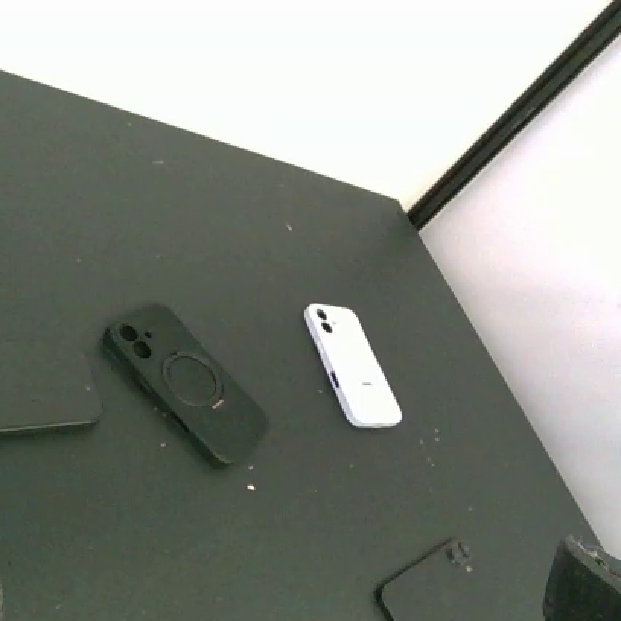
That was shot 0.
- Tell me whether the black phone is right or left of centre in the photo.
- Left
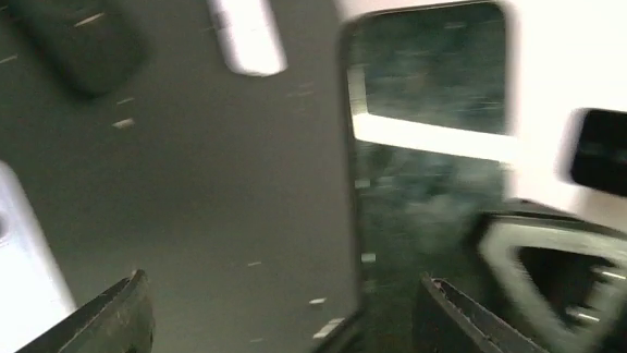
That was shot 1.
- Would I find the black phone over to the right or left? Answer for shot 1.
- Right
